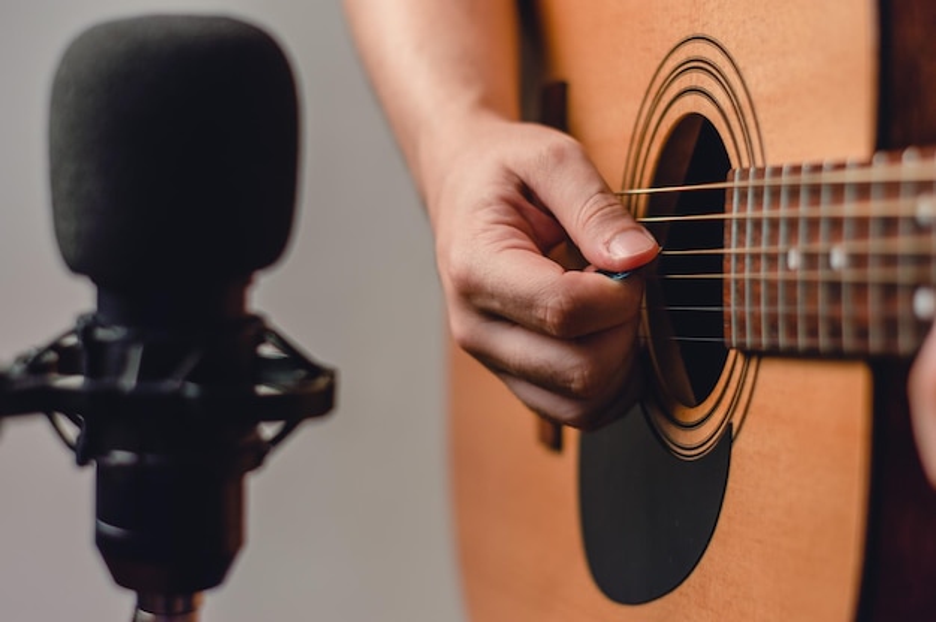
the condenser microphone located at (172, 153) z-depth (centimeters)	53.3
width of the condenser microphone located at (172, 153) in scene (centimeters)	8.1
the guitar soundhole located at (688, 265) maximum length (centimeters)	9.9
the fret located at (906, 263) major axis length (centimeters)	5.3
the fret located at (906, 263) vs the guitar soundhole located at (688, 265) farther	guitar soundhole
